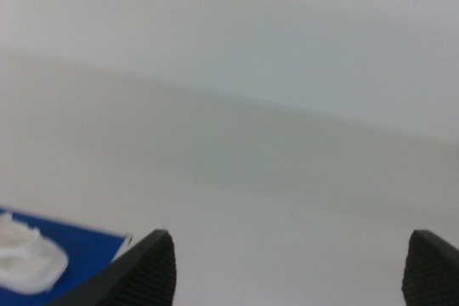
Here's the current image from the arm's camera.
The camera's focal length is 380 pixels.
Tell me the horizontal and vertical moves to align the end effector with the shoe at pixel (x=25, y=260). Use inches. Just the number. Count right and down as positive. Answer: -9.0, +5.5
